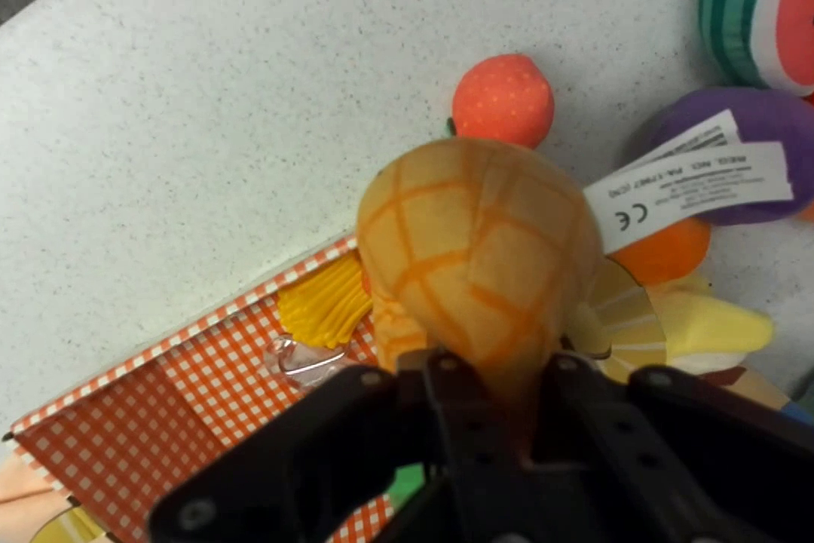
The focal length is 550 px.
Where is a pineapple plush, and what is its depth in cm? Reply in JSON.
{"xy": [478, 241], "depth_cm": 13.5}
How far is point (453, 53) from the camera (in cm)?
30.4
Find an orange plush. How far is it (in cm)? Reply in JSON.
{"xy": [671, 253], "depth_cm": 30.6}
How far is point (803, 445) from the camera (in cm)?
9.8
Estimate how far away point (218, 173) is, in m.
0.33
